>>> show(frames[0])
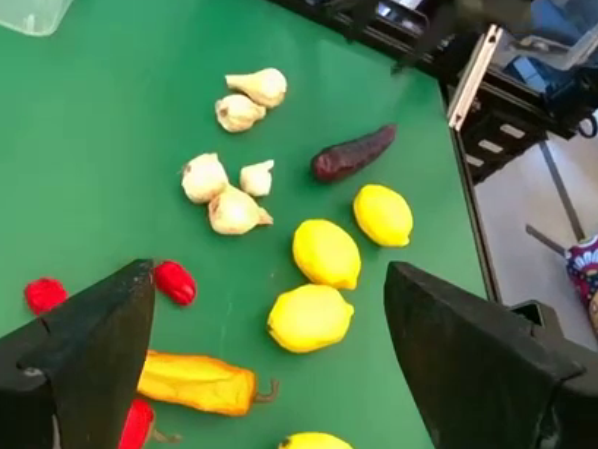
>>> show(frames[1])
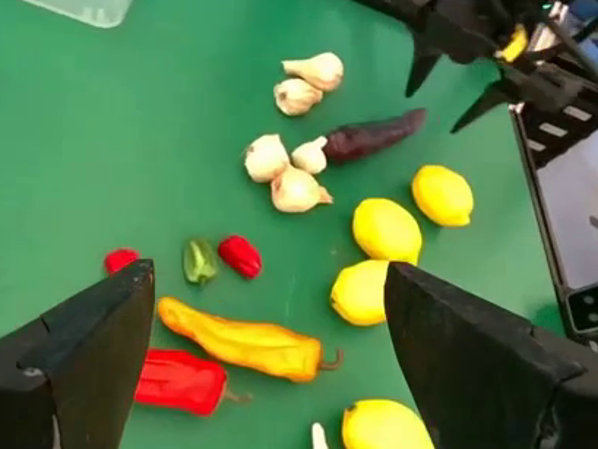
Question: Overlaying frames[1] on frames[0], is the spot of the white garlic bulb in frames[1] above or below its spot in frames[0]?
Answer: above

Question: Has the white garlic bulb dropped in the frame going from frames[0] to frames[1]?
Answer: no

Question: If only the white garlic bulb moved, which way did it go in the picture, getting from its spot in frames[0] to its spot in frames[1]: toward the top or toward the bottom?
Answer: toward the top

